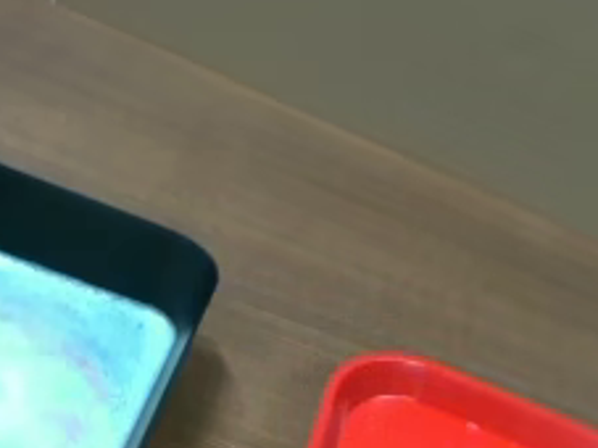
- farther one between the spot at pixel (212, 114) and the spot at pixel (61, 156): The spot at pixel (212, 114).
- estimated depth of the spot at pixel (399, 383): 38 cm.
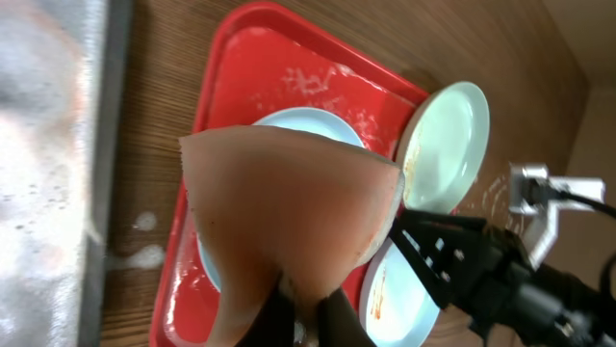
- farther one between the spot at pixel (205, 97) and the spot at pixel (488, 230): The spot at pixel (488, 230).
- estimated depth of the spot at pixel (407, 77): 36 cm.
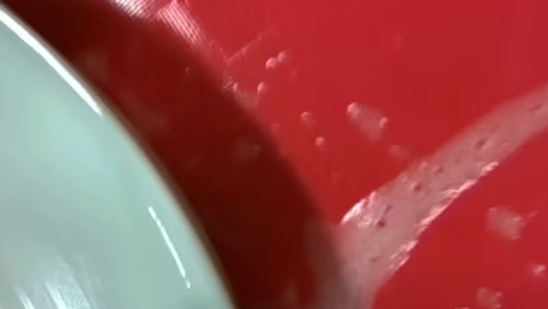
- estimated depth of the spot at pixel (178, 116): 9 cm.
